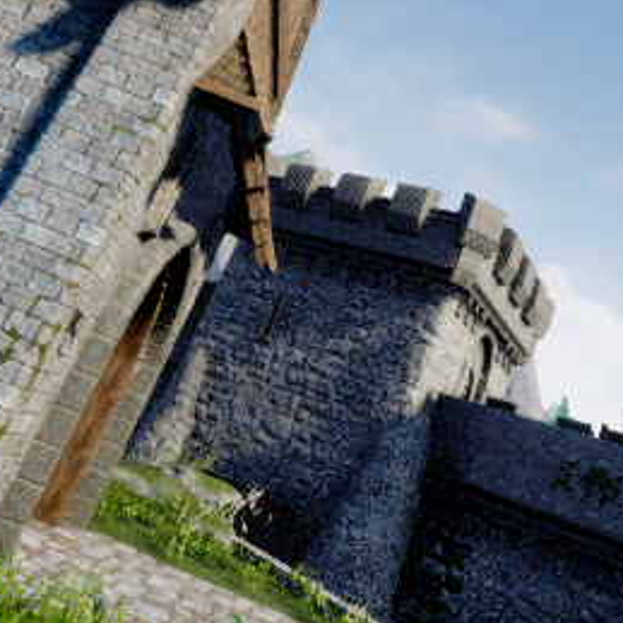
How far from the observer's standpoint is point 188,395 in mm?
30938

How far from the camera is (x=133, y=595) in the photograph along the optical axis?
947 cm

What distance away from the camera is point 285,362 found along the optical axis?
97.6ft

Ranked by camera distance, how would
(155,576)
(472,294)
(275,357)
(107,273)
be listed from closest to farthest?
(107,273), (155,576), (472,294), (275,357)

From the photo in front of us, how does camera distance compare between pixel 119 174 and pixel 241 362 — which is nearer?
pixel 119 174

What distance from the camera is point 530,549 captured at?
25394 mm

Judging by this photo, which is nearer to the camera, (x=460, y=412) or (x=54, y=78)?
(x=54, y=78)

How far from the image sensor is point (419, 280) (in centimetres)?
2835

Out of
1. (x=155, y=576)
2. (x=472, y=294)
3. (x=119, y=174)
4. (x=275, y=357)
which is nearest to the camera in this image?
(x=119, y=174)

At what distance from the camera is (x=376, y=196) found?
2978 centimetres

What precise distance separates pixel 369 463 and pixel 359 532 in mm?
2121

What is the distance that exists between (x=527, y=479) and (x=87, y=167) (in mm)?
21312

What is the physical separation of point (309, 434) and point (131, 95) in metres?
21.9

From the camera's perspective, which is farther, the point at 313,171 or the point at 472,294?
the point at 313,171

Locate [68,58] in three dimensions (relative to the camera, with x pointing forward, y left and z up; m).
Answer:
(7.75, 2.47, 2.60)

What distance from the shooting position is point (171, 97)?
7517 millimetres

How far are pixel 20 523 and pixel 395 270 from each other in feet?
70.9

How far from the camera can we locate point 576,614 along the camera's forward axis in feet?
79.0

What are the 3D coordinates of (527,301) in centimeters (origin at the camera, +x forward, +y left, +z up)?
(3337, -943, 56)

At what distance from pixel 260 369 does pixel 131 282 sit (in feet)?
70.4

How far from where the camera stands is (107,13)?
25.7ft

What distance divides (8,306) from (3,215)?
84cm

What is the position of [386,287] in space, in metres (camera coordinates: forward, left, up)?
(28.87, -2.82, 1.06)
